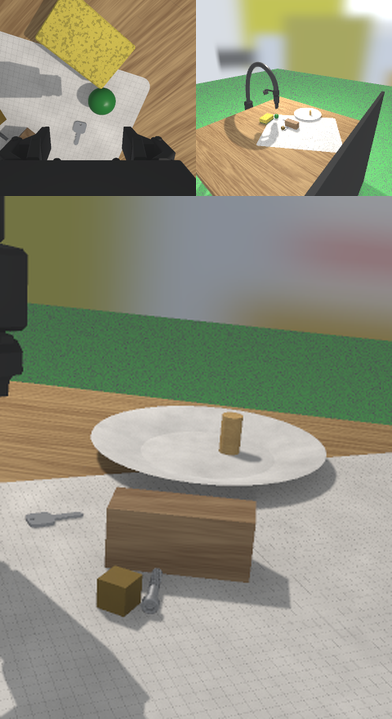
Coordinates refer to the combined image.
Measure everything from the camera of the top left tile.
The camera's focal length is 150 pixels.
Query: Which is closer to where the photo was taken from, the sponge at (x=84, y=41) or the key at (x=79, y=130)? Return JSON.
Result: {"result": "sponge"}
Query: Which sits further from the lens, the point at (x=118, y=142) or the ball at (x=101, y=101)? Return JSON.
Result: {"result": "point at (x=118, y=142)"}
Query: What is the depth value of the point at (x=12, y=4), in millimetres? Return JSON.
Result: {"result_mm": 205}
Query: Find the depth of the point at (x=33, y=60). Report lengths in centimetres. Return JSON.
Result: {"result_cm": 22.9}
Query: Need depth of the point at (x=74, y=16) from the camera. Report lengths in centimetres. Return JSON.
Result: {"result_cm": 18.0}
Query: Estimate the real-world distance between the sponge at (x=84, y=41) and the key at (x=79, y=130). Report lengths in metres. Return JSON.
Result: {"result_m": 0.153}
